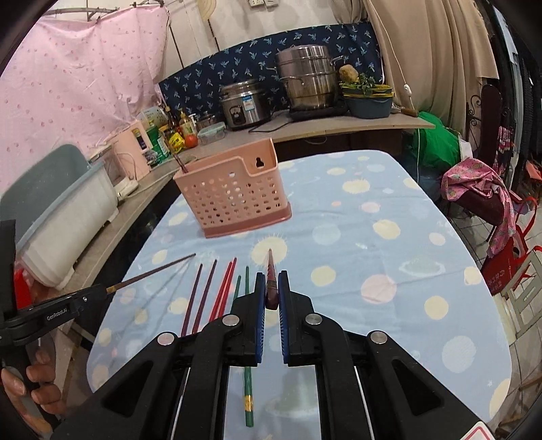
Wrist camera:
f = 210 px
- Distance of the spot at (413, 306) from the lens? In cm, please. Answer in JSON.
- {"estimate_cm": 20.3}
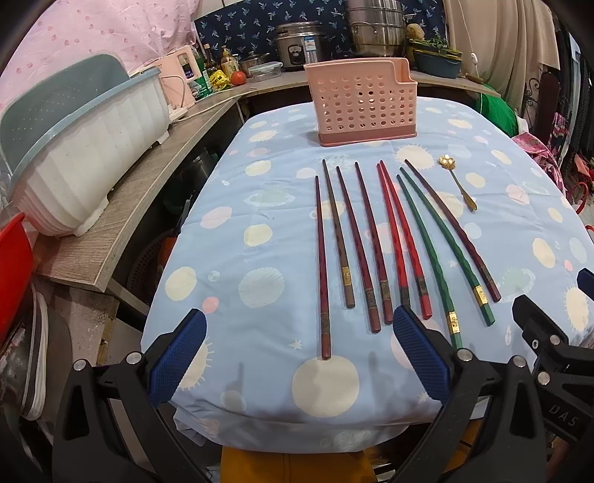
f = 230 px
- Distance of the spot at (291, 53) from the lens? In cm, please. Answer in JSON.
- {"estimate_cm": 78.4}
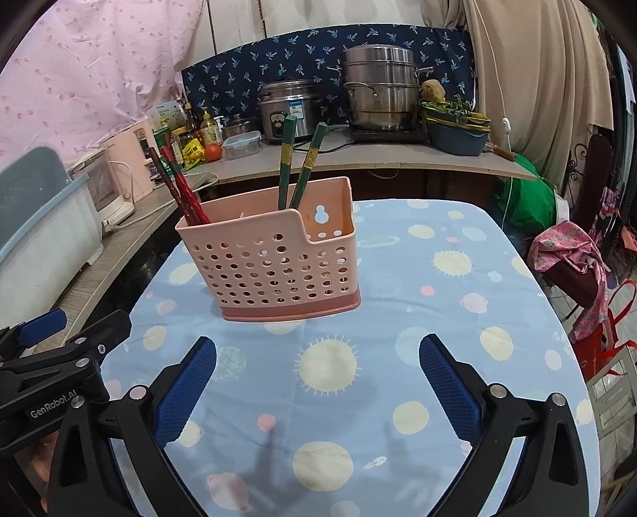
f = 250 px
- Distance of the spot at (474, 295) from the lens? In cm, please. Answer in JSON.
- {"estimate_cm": 28.7}
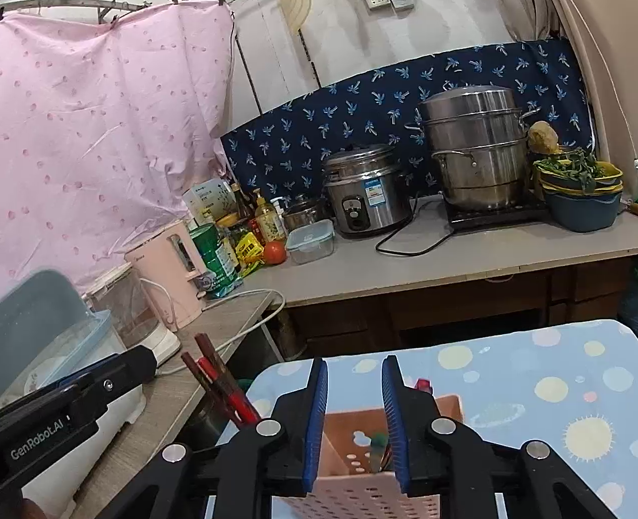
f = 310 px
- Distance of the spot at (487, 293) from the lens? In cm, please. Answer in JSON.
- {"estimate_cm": 68.5}
